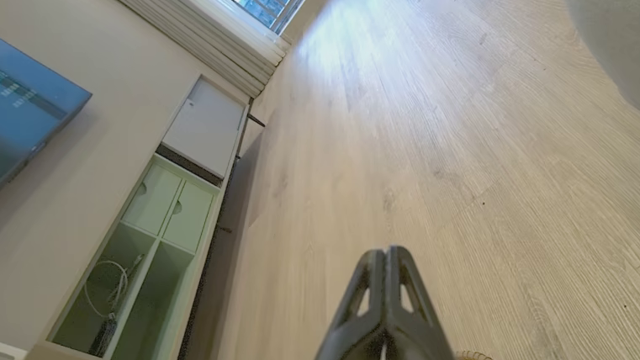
Q: Along the viewing direction, how far away is the low white cabinet at (140, 270)?
A: 5.1 ft.
Q: Find the distance between pixel (340, 169) and the camera.
A: 4.8 ft.
Q: Assess if pixel (409, 106) is at a larger distance from the camera than pixel (111, 87).
A: No.
Q: Which would the camera see as farther away: pixel (534, 45) or pixel (214, 267)?
A: Pixel (214, 267).
Q: Which is farther away in this picture, pixel (241, 318) or pixel (146, 154)?
A: Pixel (146, 154).
